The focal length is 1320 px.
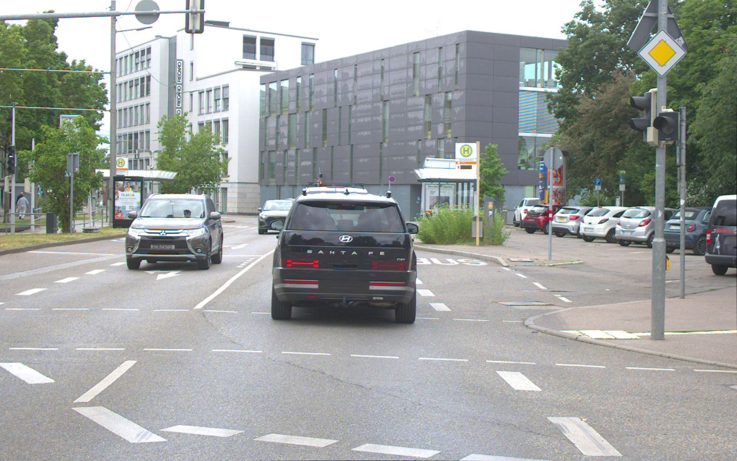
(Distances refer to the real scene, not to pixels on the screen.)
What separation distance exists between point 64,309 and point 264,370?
742 cm

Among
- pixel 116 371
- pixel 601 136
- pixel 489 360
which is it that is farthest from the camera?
pixel 601 136

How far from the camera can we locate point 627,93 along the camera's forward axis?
5843 cm

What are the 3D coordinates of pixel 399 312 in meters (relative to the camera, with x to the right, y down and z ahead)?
(0.41, 1.06, 16.29)

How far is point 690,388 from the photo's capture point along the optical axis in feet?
40.2

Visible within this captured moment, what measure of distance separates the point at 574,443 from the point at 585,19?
5802 centimetres

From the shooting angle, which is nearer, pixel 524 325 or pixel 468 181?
pixel 524 325

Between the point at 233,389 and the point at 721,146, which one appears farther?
the point at 721,146

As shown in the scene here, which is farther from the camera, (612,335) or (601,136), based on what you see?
(601,136)

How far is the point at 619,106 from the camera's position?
59.9 meters

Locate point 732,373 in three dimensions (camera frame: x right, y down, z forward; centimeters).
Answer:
(376, 150, 1348)

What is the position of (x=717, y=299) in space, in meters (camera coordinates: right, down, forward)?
(5.97, 1.24, 22.38)

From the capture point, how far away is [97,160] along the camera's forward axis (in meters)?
47.7

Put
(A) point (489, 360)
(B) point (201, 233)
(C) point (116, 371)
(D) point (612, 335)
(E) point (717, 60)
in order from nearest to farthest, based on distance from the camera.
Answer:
(C) point (116, 371)
(A) point (489, 360)
(D) point (612, 335)
(B) point (201, 233)
(E) point (717, 60)

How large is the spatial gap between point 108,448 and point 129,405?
69.4 inches

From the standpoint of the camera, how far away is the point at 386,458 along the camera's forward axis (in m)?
8.23

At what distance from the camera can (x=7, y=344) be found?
46.8ft

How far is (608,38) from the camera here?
6233 centimetres

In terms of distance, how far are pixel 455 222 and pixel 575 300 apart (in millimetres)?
24138

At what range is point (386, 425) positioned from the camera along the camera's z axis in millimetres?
9333

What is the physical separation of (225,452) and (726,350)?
8413 millimetres

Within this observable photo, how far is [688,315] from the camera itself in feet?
62.5

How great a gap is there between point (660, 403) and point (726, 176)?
3574cm
